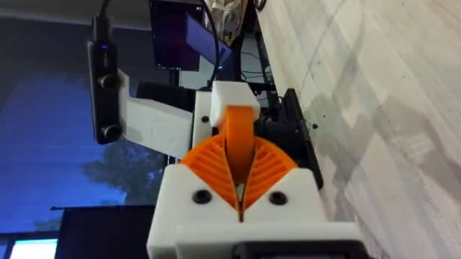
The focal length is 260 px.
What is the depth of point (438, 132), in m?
0.219
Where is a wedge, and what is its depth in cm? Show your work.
Position in the image: (239, 137)
Edge pixels: (225, 146), (255, 143)
Size in the image = √((255 - 225)² + (146 - 143)²) = 30 px
Real size ≈ 2.0 cm
Depth = focal length × real size / size in the image = 260 × 2.0 / 30 = 17.3 cm
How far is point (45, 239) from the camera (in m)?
1.677
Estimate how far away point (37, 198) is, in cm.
177.8
